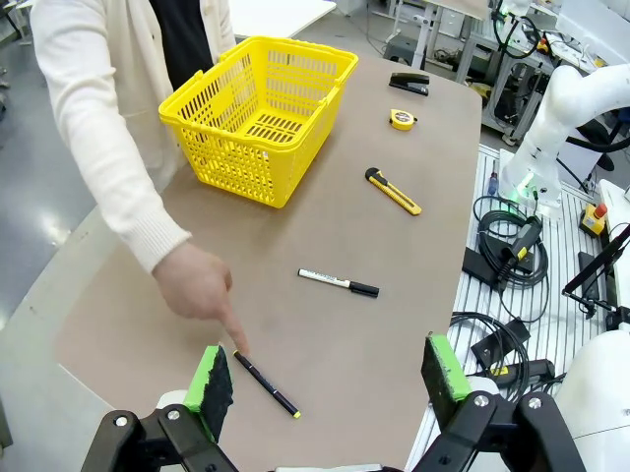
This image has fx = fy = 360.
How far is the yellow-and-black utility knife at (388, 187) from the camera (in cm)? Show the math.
True size ≈ 13.9 cm
Endpoints: (367, 170), (420, 212)
Size in the image = sqrt((420 - 367)^2 + (212 - 170)^2) = 68 px
Distance from the camera = focal length * true size / size in the image = 360 * 13.9 / 68 = 73.6 cm
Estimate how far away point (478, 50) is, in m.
2.75
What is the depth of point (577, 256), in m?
0.83
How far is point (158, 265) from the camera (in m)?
0.41
